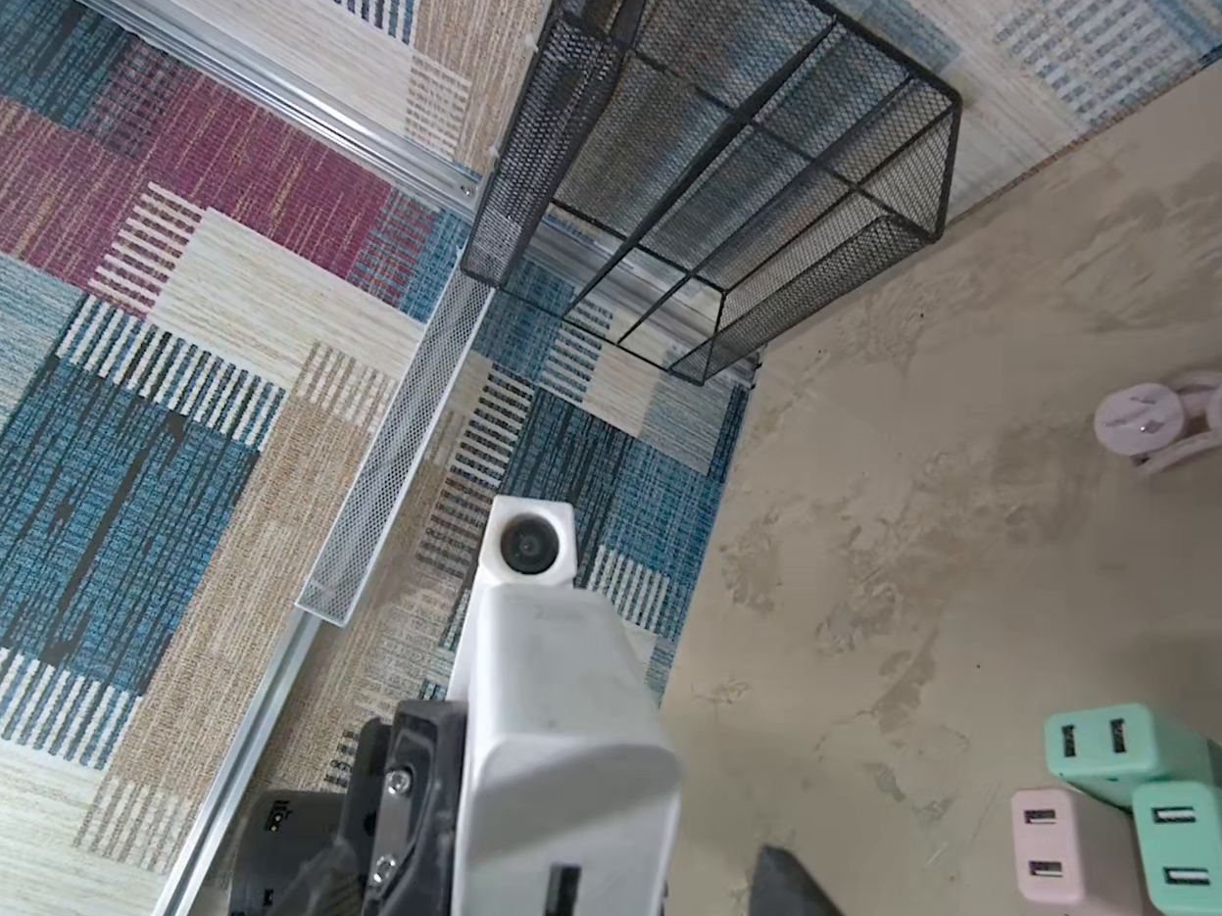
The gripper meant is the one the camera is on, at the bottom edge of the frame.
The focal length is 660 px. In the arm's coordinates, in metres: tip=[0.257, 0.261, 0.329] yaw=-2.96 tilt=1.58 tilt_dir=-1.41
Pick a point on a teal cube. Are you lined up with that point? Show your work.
Teal cube: at (1221, 851)
Where the gripper would land if lowered straight down: (607, 912)
Offset right in the picture ≈ 0.016 m
Offset up in the picture ≈ 0.081 m
Picture right, in the arm's axes = (cos(yaw), sin(yaw)) = (cos(-2.96), sin(-2.96)) = (-0.984, -0.181)
Picture up, in the arm's axes = (-sin(yaw), cos(yaw)) = (0.181, -0.984)
Move = offset right × picture right + offset up × picture up = 0.016 × (-0.984, -0.181) + 0.081 × (0.181, -0.984) = (-0.001, -0.083) m
Goal = tip + move = (0.257, 0.261) + (-0.001, -0.083) = (0.256, 0.178) m
Distance to move = √((-0.001)² + (-0.083)²) = 0.083 m
Lined up (within 0.02 m)? 0.083 ≥ 0.02, so no
